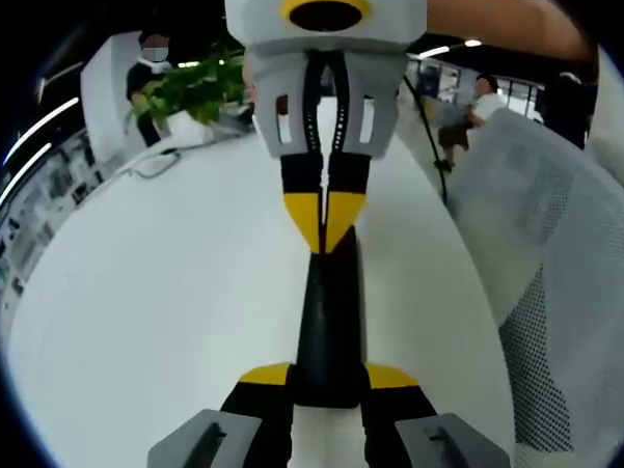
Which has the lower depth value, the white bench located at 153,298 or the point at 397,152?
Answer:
the white bench located at 153,298
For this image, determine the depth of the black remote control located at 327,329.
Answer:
about 12.1 centimeters
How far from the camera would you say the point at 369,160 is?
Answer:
about 11.2 centimeters
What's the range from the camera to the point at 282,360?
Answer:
about 12.1 centimeters
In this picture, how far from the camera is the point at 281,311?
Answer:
about 14.9 centimeters
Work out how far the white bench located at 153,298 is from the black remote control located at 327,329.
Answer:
about 16.7 centimeters
